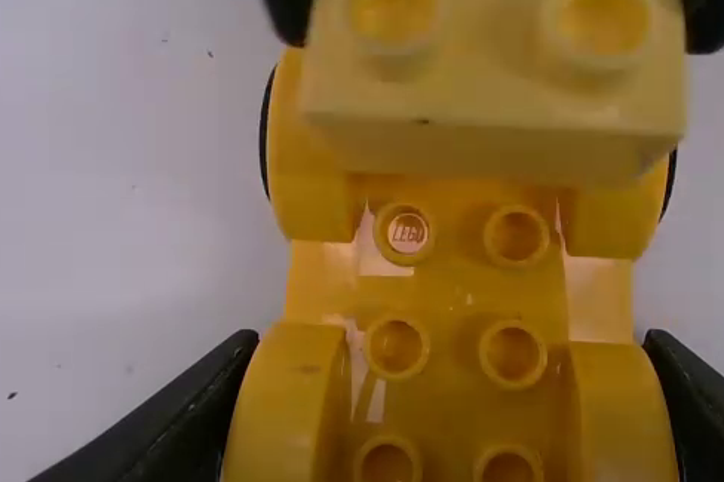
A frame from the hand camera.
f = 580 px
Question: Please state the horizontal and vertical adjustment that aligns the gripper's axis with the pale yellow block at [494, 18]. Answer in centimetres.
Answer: right by 0.4 centimeters; up by 6.1 centimeters

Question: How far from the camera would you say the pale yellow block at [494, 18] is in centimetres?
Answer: 5.0 centimeters

